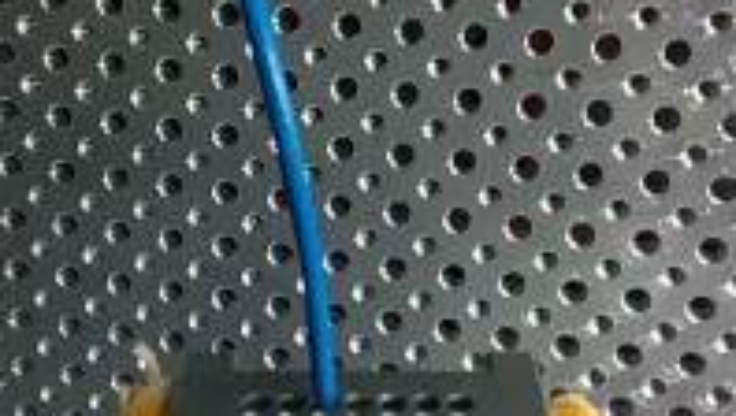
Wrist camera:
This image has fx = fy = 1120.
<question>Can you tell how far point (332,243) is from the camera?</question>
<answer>~38.0 centimetres</answer>
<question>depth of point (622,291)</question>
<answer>~36.5 centimetres</answer>
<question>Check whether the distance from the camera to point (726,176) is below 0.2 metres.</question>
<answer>no</answer>
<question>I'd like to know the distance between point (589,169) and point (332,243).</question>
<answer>~8.8 centimetres</answer>
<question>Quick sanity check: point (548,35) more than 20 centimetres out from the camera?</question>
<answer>yes</answer>
